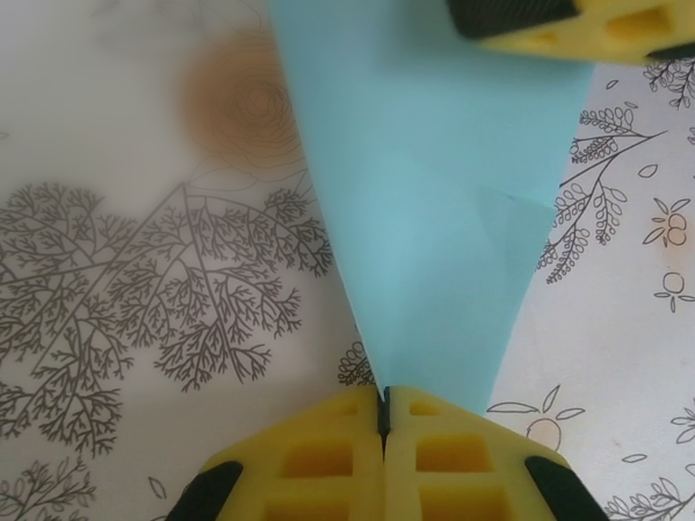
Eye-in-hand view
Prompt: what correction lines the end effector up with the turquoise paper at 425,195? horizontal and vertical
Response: 1.0 centimetres right and 3.4 centimetres up

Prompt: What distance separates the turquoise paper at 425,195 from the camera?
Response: 11.1 centimetres

